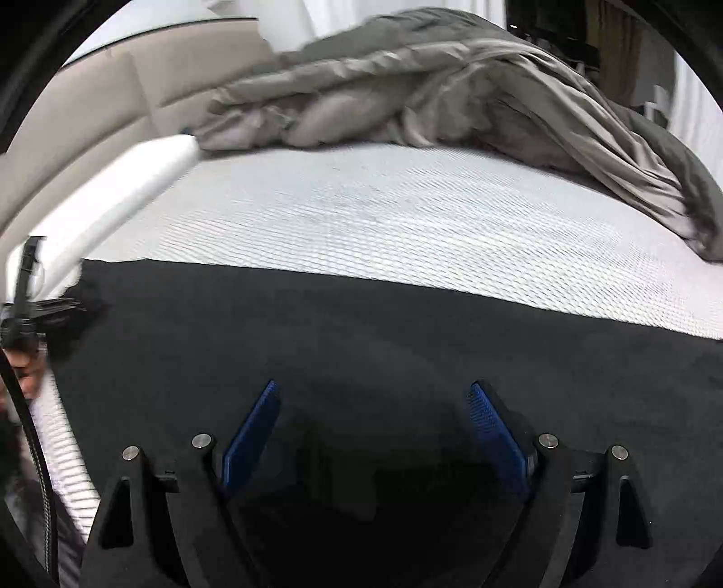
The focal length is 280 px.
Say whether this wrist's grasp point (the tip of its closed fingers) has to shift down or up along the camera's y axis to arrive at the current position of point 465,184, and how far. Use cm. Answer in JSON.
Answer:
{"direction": "up", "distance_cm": 19.9}

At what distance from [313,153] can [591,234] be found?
1.576 ft

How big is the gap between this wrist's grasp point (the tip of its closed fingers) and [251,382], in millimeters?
73

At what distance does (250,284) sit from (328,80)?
45.2 centimetres

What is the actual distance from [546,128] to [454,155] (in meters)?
0.214

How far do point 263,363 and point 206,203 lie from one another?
354 millimetres

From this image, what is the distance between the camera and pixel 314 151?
0.471 metres

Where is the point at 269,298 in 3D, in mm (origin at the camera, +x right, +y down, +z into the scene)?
(-74, -6, 192)

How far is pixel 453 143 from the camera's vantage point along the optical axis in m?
0.472

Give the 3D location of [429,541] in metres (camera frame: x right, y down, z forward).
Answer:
(0.025, 0.098, 0.082)

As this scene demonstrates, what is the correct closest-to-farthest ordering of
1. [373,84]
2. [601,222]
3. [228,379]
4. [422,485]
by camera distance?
[422,485], [228,379], [601,222], [373,84]

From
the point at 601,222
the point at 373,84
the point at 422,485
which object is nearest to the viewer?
the point at 422,485

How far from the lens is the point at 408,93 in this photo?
40.4cm

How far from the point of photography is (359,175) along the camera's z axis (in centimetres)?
36.3

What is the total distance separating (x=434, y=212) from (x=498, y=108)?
361 mm

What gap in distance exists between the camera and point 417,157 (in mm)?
402

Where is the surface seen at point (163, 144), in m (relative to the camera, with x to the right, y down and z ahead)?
(-0.517, -0.407, 0.453)

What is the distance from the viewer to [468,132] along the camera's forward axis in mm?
461

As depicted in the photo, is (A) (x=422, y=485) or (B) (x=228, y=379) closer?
(A) (x=422, y=485)

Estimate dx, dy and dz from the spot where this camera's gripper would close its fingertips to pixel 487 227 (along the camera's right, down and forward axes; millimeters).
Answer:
(117, -117, 124)

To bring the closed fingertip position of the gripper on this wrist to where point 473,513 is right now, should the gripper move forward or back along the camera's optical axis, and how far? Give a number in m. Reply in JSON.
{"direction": "back", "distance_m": 0.040}

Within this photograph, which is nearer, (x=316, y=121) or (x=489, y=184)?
(x=489, y=184)

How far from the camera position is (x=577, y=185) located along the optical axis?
35.1 cm

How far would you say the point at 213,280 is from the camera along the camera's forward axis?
8.36 inches

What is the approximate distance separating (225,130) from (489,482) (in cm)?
76.6

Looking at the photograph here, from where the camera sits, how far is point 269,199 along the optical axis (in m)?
0.337
